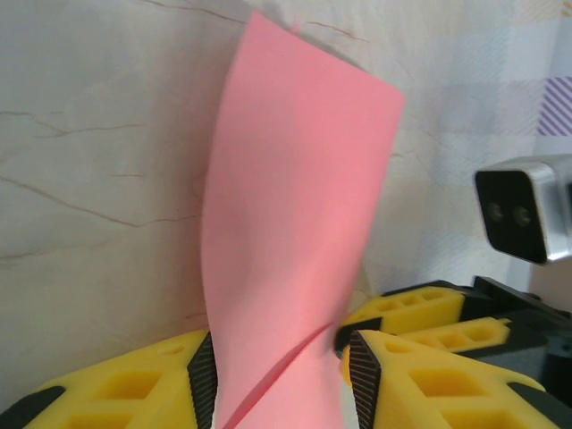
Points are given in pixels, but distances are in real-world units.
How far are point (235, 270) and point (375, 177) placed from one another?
0.282 feet

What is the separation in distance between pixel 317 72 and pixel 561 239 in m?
0.116

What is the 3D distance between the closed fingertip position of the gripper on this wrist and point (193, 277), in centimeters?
3.2

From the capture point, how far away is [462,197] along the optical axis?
10.82 inches

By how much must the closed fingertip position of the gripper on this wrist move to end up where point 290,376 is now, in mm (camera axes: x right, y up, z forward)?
(3, -26, 40)

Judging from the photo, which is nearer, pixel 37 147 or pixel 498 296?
pixel 37 147

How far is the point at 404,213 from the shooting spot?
0.198 metres

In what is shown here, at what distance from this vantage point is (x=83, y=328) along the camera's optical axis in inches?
3.10

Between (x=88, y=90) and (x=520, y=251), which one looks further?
(x=520, y=251)

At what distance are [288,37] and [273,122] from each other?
0.092 ft

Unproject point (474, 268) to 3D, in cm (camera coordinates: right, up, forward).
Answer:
(19.2, -5.3, 34.7)

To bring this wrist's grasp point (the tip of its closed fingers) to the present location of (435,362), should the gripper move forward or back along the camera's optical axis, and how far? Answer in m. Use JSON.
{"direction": "back", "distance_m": 0.023}

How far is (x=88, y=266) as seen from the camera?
7.7 centimetres

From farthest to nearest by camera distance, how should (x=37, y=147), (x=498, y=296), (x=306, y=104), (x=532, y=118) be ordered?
1. (x=532, y=118)
2. (x=498, y=296)
3. (x=306, y=104)
4. (x=37, y=147)

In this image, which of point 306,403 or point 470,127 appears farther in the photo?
point 470,127

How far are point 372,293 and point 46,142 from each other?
0.528 ft

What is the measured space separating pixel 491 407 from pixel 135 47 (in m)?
0.097

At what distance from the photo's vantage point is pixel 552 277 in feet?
0.513

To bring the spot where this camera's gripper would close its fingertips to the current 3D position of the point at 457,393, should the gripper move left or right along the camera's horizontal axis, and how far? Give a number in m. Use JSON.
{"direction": "right", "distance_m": 0.033}

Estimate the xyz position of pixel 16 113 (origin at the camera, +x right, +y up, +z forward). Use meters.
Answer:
(-0.048, 0.019, 0.063)

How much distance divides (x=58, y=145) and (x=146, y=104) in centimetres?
2.1

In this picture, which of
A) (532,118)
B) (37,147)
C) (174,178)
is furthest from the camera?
(532,118)

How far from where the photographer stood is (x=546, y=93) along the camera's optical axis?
1.699 ft

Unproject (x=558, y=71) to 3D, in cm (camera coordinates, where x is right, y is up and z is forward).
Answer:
(40.8, 21.3, 51.1)

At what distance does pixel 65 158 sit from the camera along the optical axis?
0.071m

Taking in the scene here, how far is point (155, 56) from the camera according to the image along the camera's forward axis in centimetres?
8.0

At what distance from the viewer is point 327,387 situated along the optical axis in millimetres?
162
